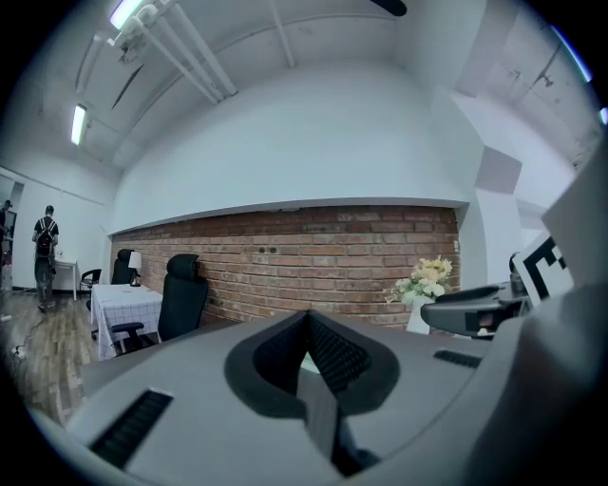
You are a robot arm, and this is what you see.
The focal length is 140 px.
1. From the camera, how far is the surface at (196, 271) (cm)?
It's about 79.6 centimetres away.
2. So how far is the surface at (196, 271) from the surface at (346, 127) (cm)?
roughly 126.3 centimetres
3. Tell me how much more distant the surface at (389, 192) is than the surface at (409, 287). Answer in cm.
I'd say 13.3 centimetres.
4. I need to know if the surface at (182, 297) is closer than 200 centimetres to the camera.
Yep.
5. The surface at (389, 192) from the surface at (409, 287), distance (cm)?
It comes to 40.7 centimetres.
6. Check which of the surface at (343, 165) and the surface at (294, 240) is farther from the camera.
The surface at (294, 240).
